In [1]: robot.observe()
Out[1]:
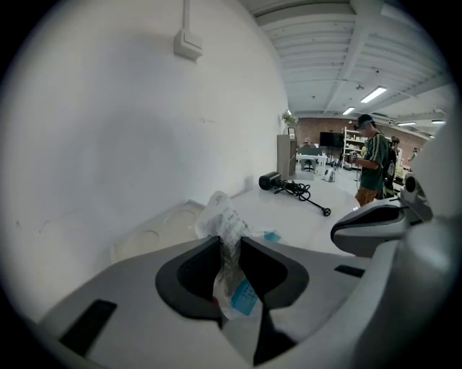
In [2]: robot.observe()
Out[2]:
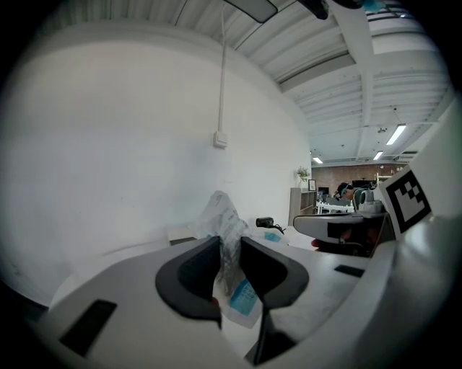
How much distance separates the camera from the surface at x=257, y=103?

It's about 87.8 centimeters away.

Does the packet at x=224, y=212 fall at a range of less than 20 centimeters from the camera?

yes

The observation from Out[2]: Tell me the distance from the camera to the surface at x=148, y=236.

Looks like 44.8 centimeters.

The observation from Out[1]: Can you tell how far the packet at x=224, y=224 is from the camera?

Looks like 10.4 centimeters.

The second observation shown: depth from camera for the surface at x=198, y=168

The surface at x=198, y=168 sits about 60.0 centimeters away.

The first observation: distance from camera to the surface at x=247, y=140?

55.7 centimeters, roughly.

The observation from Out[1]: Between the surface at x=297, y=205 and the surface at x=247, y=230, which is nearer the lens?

The surface at x=247, y=230 is closer to the camera.

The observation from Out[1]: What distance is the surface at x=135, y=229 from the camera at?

I'd say 20.7 centimeters.

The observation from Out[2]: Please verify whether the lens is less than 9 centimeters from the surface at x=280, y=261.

yes

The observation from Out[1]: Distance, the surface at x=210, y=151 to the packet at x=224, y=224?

Straight line: 31.2 centimeters.

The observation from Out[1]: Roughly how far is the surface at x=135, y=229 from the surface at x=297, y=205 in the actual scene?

Approximately 50.1 centimeters.

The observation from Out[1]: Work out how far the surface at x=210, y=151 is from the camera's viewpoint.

Its depth is about 36.8 centimeters.

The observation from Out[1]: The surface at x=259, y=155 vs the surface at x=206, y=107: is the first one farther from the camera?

yes

